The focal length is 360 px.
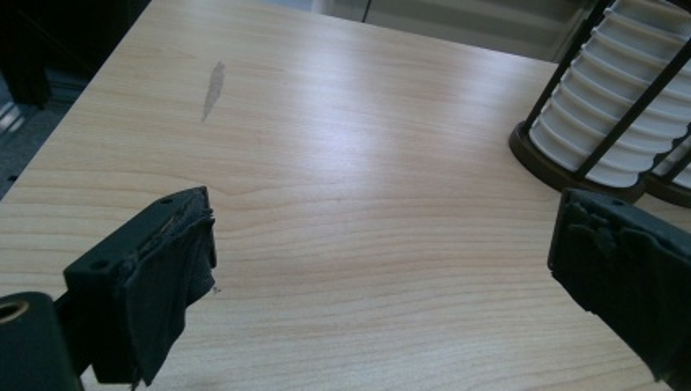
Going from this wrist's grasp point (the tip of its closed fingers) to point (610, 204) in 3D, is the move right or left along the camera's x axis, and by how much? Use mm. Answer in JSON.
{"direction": "right", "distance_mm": 50}

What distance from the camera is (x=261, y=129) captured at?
23.3 centimetres

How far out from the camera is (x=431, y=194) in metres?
0.223

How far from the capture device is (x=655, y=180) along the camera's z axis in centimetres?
29.3

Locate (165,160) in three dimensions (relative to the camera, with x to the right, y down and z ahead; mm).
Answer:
(-97, -19, 189)

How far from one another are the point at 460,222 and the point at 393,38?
1.120ft

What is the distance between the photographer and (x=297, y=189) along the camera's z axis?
196 mm

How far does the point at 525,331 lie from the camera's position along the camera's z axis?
0.526ft

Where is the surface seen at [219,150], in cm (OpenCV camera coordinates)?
(-7.4, -2.6, 20.6)

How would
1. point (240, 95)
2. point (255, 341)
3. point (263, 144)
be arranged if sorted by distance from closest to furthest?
point (255, 341), point (263, 144), point (240, 95)

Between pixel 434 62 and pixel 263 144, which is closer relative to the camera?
pixel 263 144

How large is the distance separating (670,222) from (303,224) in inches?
11.29

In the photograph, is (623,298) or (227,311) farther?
(227,311)

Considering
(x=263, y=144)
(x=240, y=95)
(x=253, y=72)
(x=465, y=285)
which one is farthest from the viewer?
(x=253, y=72)

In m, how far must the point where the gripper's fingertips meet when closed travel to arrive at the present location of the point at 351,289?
0.060

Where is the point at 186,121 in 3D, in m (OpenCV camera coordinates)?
(-0.099, -0.046, 0.220)

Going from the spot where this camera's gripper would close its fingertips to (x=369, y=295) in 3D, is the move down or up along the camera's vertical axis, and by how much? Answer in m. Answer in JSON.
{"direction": "down", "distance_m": 0.042}

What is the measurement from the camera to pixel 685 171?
28.6 cm

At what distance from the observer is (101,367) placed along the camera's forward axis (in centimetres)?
6.4

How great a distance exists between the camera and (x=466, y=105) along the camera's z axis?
35.0 cm

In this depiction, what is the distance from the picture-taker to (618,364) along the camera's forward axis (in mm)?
159

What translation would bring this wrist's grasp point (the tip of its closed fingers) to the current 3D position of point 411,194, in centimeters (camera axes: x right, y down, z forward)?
(3.1, -0.3, 10.6)

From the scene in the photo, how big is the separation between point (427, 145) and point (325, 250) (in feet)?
0.456

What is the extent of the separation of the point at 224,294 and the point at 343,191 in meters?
0.090

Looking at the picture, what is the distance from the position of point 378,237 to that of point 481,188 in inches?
3.94

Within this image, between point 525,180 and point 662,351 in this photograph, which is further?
point 525,180

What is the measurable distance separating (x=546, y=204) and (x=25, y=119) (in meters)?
1.263
